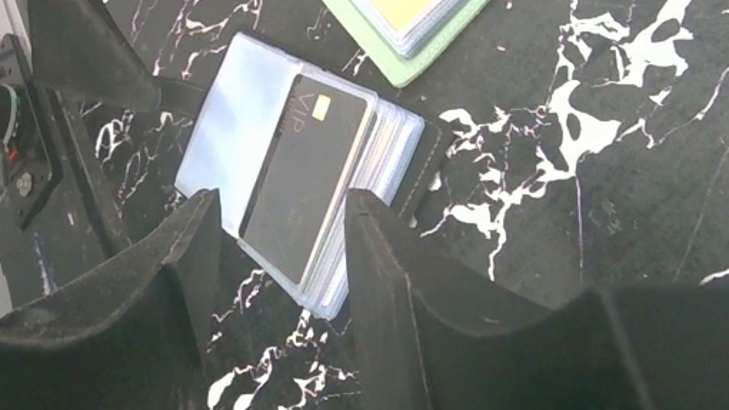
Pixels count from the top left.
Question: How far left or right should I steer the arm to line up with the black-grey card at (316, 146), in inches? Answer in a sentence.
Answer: For the fingers to line up with the black-grey card at (316, 146), the hand should shift 0.6 inches right.

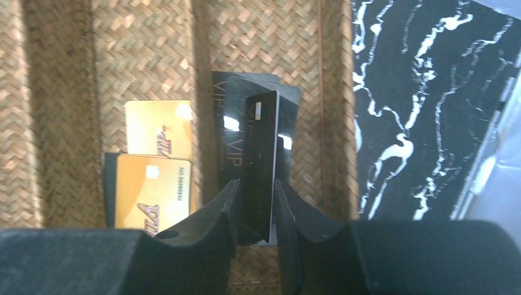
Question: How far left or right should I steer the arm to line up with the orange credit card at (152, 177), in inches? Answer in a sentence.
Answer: For the fingers to line up with the orange credit card at (152, 177), the hand should shift 3.0 inches left.

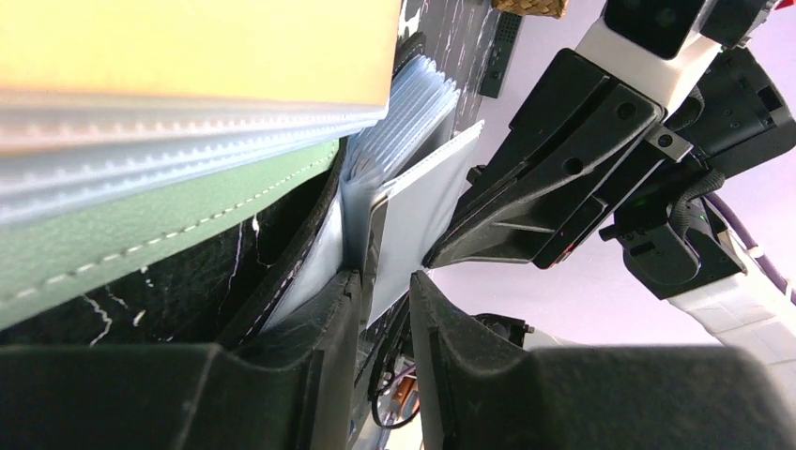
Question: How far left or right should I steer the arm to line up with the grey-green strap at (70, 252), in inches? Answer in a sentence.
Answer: For the fingers to line up with the grey-green strap at (70, 252), the hand should shift 1.4 inches left.

